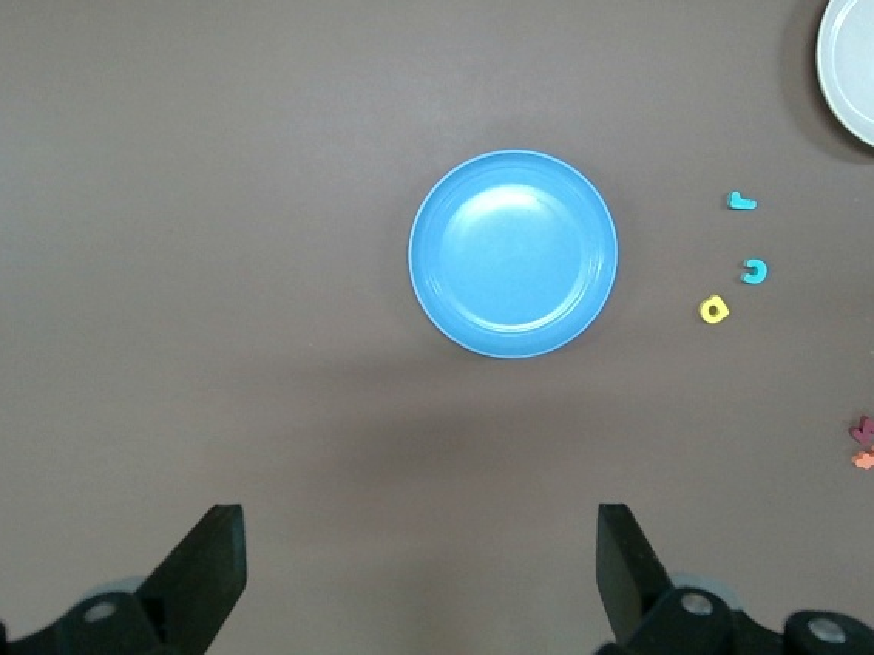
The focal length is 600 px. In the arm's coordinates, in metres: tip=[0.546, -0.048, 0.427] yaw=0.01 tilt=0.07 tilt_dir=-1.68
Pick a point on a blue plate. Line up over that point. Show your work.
Blue plate: pixel (513, 254)
Where the gripper would land: (453, 287)
Error right in the image ≈ 0.059 m
Error up in the image ≈ 0.031 m
Image right, in the arm's axes = (cos(yaw), sin(yaw)) = (cos(0.01), sin(0.01)) = (1.000, 0.010)
Image up, in the arm's axes = (-sin(yaw), cos(yaw)) = (-0.010, 1.000)
Move = error right · image right + error up · image up = 0.059 · (1.000, 0.010) + 0.031 · (-0.010, 1.000) = (0.059, 0.032) m
Goal = tip + move = (0.546, -0.048) + (0.059, 0.032) = (0.605, -0.016) m
Length of the move = √(0.059² + 0.032²) = 0.067 m
Lined up to begin with (within 0.02 m)? 0.067 ≥ 0.02, so no
